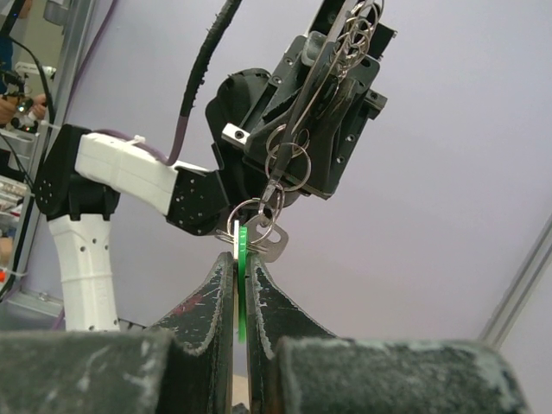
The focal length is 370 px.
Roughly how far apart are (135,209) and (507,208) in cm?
76.8

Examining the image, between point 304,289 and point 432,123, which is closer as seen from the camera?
point 432,123

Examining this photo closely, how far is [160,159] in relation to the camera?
38.8 centimetres

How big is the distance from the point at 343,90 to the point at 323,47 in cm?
3.9

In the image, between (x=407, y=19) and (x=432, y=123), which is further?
(x=432, y=123)

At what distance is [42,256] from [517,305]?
1.015 meters

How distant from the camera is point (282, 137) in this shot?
0.254 m

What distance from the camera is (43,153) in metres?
0.662

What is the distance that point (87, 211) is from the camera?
1.520 feet

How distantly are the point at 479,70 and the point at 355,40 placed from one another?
1.878 feet

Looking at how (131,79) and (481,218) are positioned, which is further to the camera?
(481,218)

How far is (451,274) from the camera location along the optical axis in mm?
832

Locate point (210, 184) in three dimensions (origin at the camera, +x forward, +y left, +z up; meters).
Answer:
(0.334, 0.059, 0.020)

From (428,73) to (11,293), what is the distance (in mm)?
924

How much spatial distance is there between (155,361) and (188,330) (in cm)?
4.5

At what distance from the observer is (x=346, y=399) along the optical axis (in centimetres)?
3.0

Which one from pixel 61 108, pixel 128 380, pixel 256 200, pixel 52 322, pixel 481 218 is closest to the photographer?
pixel 128 380

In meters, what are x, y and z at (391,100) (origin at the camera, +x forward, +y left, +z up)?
(0.729, -0.220, 0.203)

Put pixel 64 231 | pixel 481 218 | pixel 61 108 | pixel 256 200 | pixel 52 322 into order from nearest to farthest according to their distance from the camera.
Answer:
1. pixel 256 200
2. pixel 64 231
3. pixel 61 108
4. pixel 52 322
5. pixel 481 218

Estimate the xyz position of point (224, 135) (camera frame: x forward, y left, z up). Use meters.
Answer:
(0.298, 0.042, 0.057)

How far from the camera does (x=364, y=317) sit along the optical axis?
837mm

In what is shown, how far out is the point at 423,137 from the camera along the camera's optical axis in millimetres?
752

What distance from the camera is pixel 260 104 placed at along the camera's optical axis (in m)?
0.313
